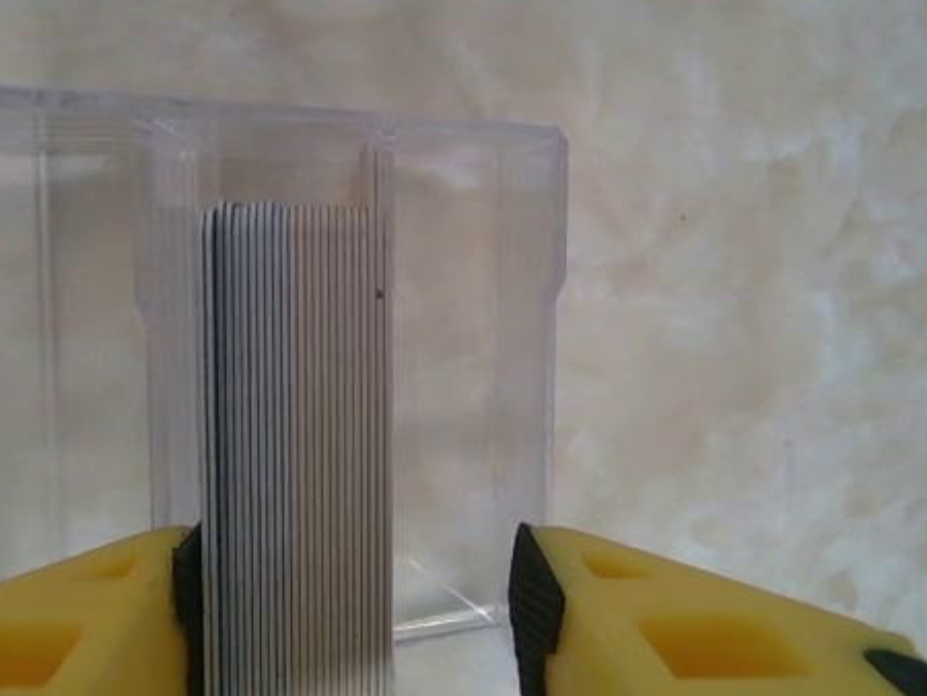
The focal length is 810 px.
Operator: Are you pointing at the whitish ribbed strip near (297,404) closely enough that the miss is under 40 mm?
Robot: Yes.
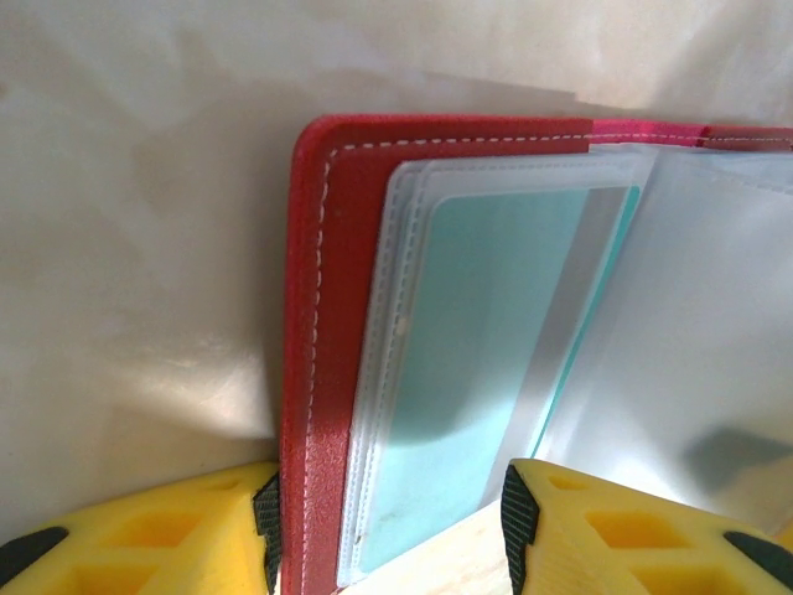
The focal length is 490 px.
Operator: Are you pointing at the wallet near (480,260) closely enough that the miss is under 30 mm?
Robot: No.
